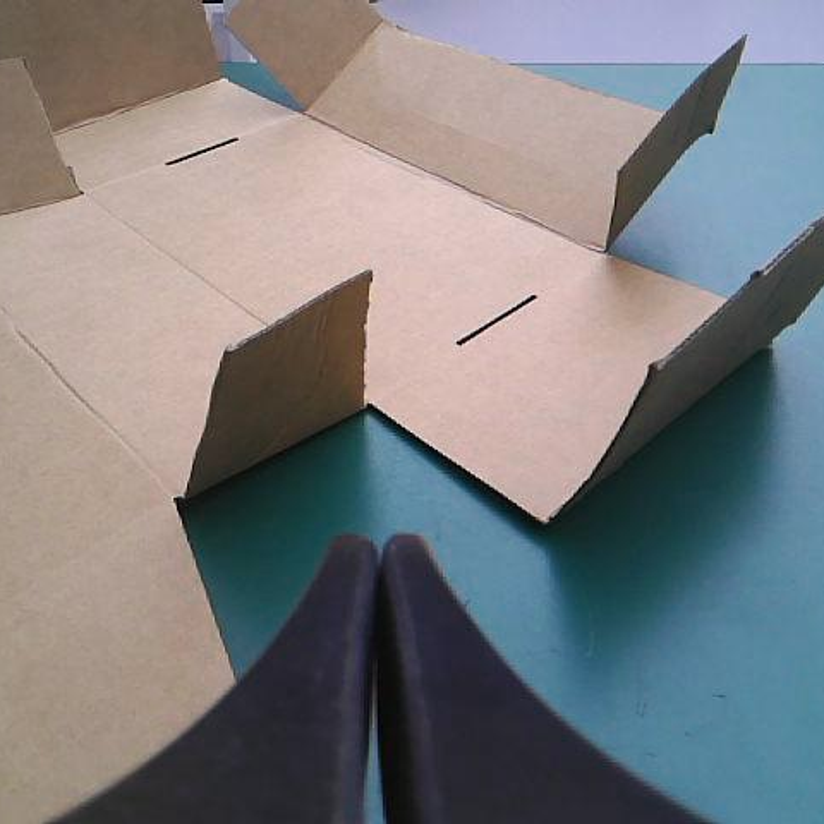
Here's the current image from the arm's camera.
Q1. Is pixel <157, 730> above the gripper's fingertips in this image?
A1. No.

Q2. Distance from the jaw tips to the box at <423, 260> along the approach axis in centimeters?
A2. 37.6 cm or so.

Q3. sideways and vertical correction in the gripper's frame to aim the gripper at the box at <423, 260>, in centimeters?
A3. It's 3.0 cm to the right and 3.9 cm down in the gripper's frame.

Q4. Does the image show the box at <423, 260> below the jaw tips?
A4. No.

